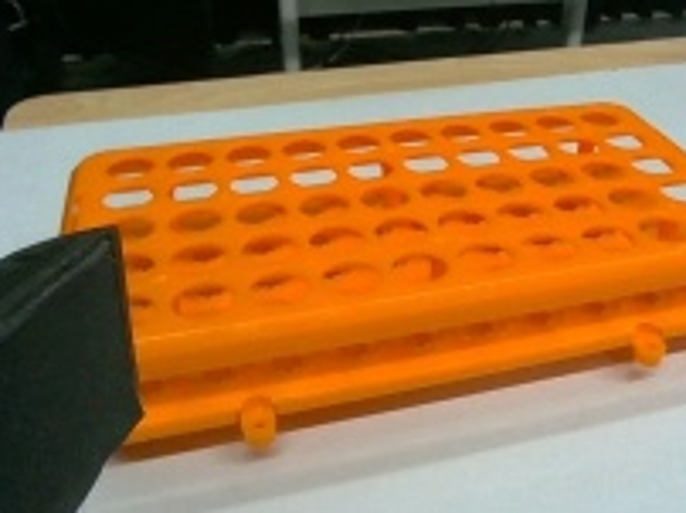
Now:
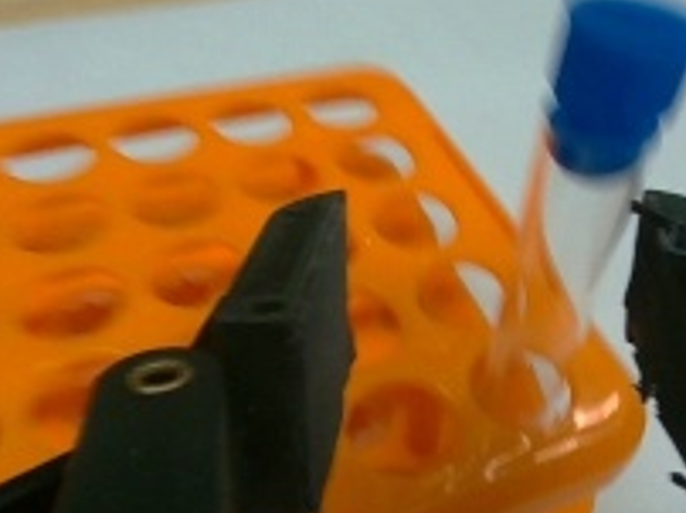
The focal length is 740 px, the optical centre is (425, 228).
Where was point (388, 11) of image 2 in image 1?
[588, 93]
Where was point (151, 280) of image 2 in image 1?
[528, 178]
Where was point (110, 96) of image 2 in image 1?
hidden
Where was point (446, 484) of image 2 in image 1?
out of view
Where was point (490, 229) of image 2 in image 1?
out of view
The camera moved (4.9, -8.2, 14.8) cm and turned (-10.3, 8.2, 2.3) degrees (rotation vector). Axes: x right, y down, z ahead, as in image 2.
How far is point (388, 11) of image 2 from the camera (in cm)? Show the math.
Match in image 1: (588, 93)
Lens distortion: small
Corrected for the turn = (588, 93) rotated by (10.3, -8.2, -2.3) degrees = (476, -51)
Shift in x = 476 - 388 = 88 px
Pixels from centre = 476 - 425 = 51 px
Depth = (focal length × move right - pixels from centre × move ahead) / shift = (740 × 4.9 - 51 × 14.8) / 88 = (3626 - 754.8) / 88 = 2871.2 / 88 = 32.6 cm
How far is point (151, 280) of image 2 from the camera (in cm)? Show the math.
Match in image 1: (528, 178)
Lens distortion: small
Corrected for the turn = (528, 178) rotated by (10.3, -8.2, -2.3) degrees = (418, 40)
Shift in x = 418 - 151 = 267 px
Pixels from centre = 418 - 425 = -7 px
Depth = (focal length × move right - pixels from centre × move ahead) / shift = (740 × 4.9 - (-7) × 14.8) / 267 = (3626 - (-103.6)) / 267 = 3729.6 / 267 = 14.0 cm
